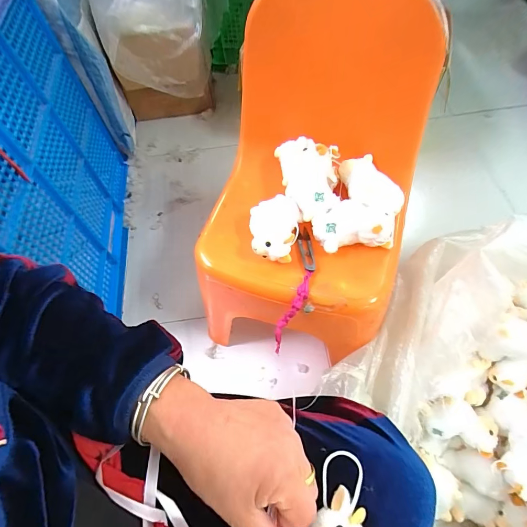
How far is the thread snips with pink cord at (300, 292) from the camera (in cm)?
54.4
